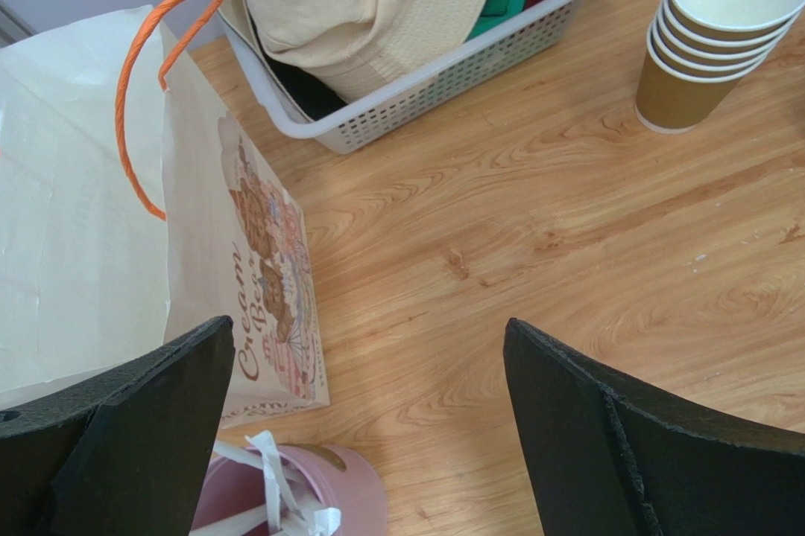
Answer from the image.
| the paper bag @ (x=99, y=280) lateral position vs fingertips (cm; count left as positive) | +19.1 |
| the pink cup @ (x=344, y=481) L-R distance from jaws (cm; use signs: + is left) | +1.7 |
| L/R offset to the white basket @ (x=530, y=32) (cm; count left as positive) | -14.8 |
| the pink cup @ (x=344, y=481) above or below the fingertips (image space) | below |
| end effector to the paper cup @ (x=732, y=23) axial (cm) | 26.1 |
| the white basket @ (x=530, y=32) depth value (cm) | 45.2 |
